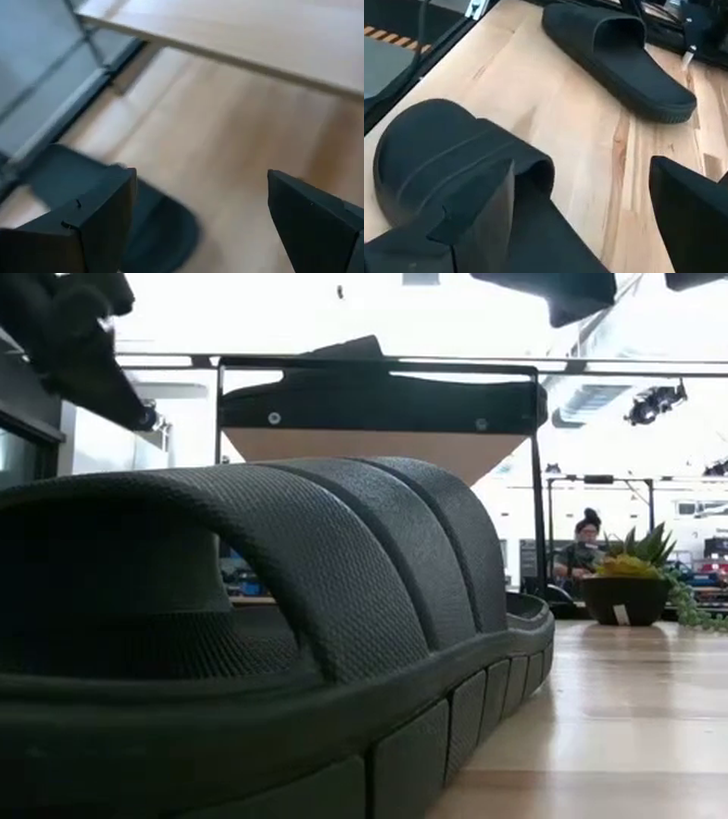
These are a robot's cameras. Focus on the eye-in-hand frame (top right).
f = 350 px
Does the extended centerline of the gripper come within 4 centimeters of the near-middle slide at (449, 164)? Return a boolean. false
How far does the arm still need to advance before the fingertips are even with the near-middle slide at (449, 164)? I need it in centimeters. 10.6
